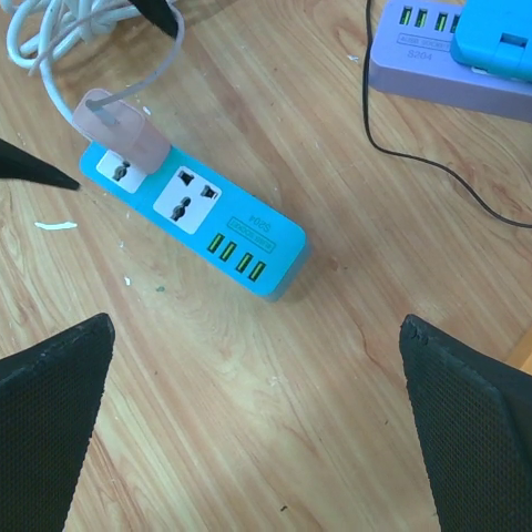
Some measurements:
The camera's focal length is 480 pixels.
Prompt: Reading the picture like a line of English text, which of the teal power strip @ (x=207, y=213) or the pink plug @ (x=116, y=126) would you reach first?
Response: The pink plug

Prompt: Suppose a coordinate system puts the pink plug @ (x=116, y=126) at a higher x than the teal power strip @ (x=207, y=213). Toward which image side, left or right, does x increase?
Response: Left

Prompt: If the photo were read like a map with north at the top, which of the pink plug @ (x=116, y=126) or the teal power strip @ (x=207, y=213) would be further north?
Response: The pink plug

